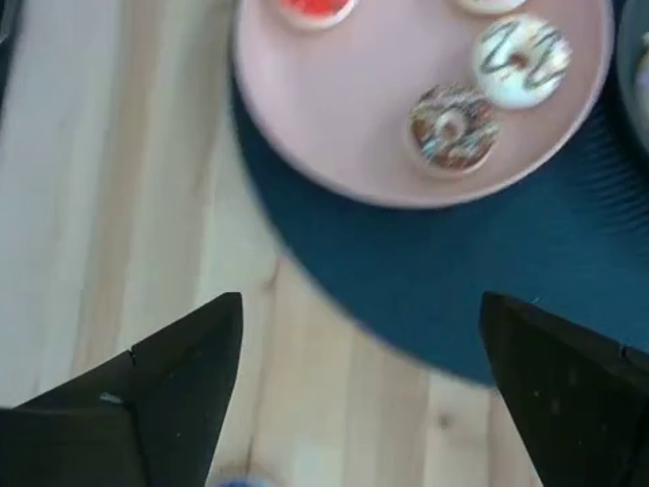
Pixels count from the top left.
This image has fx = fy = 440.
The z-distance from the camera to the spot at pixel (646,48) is 22.9 centimetres.
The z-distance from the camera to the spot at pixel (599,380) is 7.1 centimetres.
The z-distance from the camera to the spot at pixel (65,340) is 25.5 centimetres.
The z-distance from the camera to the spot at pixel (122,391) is 6.1 centimetres.
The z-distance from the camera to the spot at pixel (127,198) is 26.3 centimetres.
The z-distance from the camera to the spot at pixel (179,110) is 26.7 centimetres.
